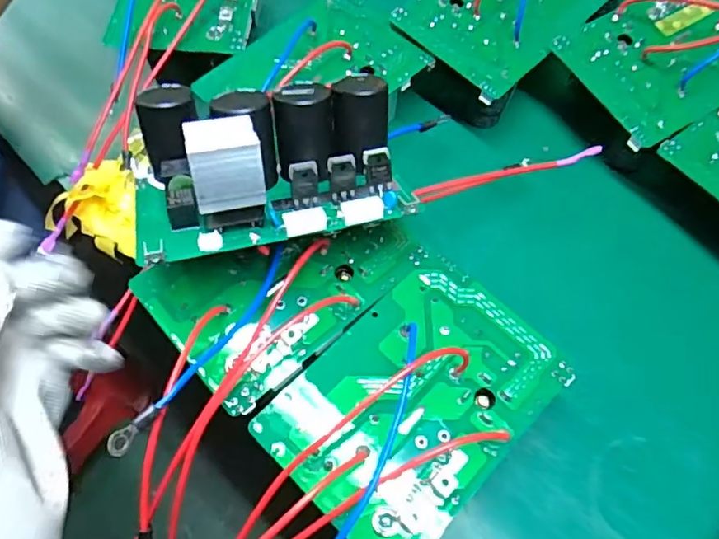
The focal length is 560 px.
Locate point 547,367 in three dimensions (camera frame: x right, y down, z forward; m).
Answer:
(0.108, 0.057, 0.327)

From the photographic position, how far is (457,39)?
438 mm

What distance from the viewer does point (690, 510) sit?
0.347m

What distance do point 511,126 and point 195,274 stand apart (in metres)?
0.297

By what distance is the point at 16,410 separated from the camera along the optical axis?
0.783ft

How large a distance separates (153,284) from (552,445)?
0.265 metres

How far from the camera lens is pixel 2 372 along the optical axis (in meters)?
0.242

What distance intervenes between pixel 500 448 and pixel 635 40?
33.2 centimetres

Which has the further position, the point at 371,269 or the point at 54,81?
the point at 54,81

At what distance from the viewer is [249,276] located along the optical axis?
347 millimetres

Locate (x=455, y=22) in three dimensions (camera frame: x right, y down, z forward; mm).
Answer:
(75, -194, 443)

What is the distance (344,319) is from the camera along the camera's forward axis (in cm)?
33.7

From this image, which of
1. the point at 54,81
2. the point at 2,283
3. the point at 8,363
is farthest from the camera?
the point at 54,81

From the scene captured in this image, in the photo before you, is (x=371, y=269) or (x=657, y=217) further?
(x=657, y=217)

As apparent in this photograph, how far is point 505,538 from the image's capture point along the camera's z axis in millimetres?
335

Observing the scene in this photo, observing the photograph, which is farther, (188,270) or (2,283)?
(188,270)

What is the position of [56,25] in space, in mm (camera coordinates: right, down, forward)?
(-277, -223, 507)

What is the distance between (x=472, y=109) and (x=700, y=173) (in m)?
0.169

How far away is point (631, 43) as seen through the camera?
43.6 centimetres

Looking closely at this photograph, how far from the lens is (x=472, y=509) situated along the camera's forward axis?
1.116ft

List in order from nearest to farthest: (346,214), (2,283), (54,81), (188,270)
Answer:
(2,283) < (346,214) < (188,270) < (54,81)

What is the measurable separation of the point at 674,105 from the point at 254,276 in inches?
12.82

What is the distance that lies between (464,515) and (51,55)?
0.504m
